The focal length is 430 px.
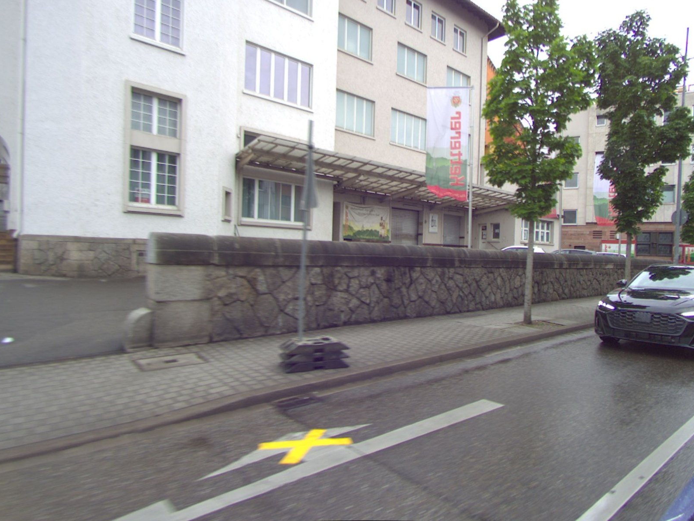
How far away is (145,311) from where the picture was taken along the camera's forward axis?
6.22 meters

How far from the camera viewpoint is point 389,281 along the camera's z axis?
8.99 metres

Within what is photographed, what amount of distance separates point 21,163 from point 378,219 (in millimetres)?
16715

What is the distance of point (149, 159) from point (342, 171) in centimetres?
913

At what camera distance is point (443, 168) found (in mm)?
11927

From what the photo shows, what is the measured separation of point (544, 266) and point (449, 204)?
54.5 feet

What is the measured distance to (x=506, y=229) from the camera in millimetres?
29439

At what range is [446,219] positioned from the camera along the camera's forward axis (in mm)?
30189

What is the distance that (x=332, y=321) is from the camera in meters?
8.07

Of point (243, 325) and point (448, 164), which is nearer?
point (243, 325)

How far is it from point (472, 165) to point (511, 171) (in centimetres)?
286

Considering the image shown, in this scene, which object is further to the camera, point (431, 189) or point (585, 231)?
point (585, 231)

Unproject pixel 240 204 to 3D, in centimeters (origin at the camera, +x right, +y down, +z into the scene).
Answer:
(-452, -229, 1863)

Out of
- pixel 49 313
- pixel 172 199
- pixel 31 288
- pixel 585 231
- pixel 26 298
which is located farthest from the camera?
pixel 585 231

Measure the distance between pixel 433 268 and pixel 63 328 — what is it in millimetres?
7078

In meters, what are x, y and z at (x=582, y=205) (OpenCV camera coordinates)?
(22.60, -5.05, 40.22)

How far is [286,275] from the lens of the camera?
24.6 ft

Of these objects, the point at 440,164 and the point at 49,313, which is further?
the point at 440,164

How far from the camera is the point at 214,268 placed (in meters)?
6.75

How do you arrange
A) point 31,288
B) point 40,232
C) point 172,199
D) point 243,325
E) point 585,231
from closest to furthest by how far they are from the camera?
point 243,325
point 31,288
point 40,232
point 172,199
point 585,231

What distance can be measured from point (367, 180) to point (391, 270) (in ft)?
47.7

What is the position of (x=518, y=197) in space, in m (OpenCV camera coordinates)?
(3.65, -1.29, 8.95)

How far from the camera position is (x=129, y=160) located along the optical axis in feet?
47.3
